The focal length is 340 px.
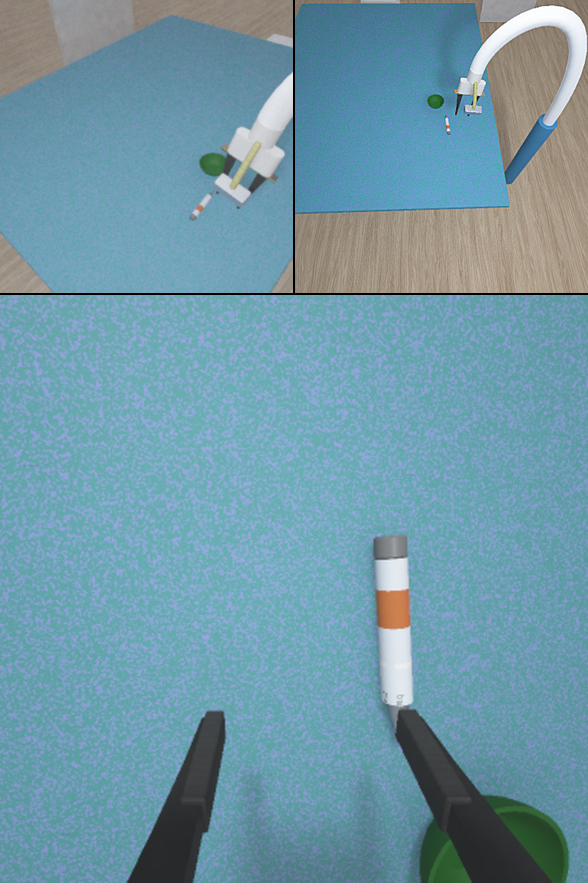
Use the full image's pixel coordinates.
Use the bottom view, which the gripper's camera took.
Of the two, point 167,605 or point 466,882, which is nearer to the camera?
point 167,605

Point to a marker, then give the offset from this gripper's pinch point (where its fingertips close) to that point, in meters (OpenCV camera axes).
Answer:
(394, 623), offset (0.044, -0.024, 0.070)

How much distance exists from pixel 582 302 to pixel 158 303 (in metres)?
0.217

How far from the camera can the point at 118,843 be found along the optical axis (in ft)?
0.562

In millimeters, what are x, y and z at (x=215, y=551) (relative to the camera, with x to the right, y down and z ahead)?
(-39, -19, 164)

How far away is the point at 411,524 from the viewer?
18.6 cm

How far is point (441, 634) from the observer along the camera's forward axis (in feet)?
0.651

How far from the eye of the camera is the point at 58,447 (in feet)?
0.470

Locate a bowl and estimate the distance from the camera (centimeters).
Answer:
[522, 825], 21.0 centimeters

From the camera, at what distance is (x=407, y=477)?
7.17 inches

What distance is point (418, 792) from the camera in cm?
20.8

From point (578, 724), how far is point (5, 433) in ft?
1.144

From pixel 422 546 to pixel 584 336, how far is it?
0.463ft

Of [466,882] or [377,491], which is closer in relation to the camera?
[377,491]

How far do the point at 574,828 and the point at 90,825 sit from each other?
29.7 centimetres

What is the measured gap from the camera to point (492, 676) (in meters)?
0.210

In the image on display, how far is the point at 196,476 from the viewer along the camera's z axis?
158 mm

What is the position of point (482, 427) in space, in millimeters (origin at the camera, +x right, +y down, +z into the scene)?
(99, -85, 188)
